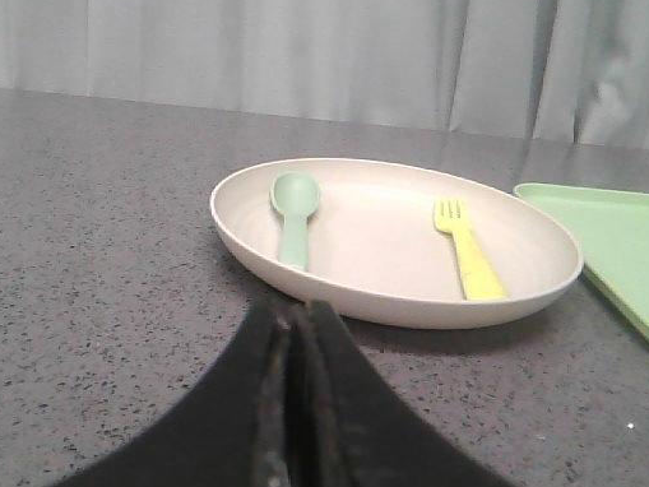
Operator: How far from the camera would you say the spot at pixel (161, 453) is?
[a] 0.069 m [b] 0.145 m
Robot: [a] 0.069 m
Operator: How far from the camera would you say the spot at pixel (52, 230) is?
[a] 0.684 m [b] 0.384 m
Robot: [b] 0.384 m
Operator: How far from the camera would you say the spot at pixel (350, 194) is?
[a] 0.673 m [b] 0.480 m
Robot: [b] 0.480 m
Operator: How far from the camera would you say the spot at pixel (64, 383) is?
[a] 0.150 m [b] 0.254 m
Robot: [b] 0.254 m
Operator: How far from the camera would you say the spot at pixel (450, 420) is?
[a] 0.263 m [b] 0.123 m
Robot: [a] 0.263 m
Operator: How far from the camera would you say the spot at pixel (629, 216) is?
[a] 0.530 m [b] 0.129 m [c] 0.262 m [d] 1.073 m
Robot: [a] 0.530 m
